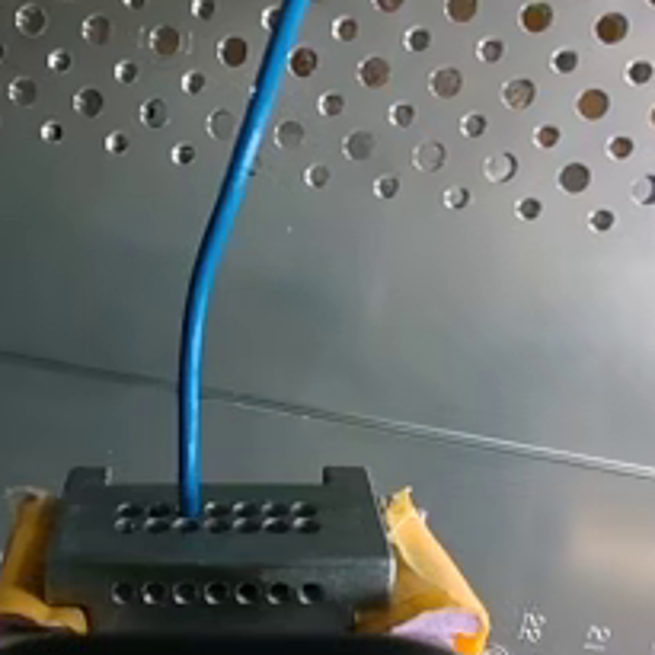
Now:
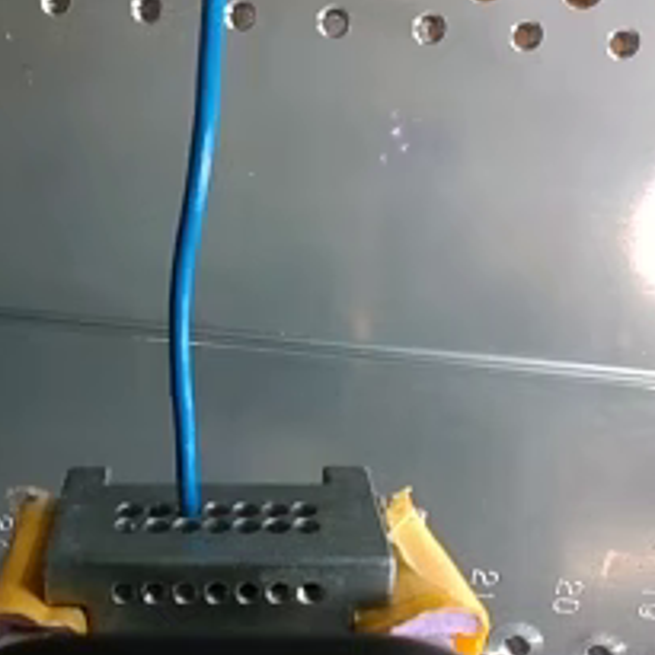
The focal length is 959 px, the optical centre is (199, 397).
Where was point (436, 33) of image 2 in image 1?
[601, 226]
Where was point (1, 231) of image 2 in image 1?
[249, 338]
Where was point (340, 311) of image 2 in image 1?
[503, 422]
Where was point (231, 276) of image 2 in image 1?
[422, 388]
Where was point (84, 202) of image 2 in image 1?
[315, 323]
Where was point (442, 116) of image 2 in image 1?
[599, 286]
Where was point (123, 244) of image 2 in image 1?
[341, 356]
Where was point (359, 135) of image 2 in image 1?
[533, 294]
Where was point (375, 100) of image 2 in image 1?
[549, 270]
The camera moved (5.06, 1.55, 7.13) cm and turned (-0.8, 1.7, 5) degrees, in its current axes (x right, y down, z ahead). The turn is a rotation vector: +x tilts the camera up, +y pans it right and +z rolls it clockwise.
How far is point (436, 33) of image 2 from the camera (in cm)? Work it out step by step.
In image 1: (601, 226)
Lens distortion: small
Corrected for the turn = (601, 226) rotated by (0.8, -1.7, -5) degrees = (552, 181)
Parallax in y = 181 - 33 = 148 px
Pixels from centre = 181 - 397 = -216 px
Depth = (focal length · move down - pixels from centre · move ahead) / parallax = (959 · 1.55 - (-216) · 7.13) / 148 = (1486.45 - (-1540.08)) / 148 = 3026.53 / 148 = 20.4 cm
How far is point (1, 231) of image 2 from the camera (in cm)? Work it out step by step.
In image 1: (249, 338)
Lens distortion: small
Corrected for the turn = (249, 338) rotated by (0.8, -1.7, -5) degrees = (215, 322)
Parallax in x = 215 - 1 = 214 px
Pixels from centre = 215 - 199 = 16 px
Depth = (focal length · move right - pixels from centre · move ahead) / parallax = (959 · 5.06 - 16 · 7.13) / 214 = (4852.54 - 114.08) / 214 = 4738.46 / 214 = 22.1 cm
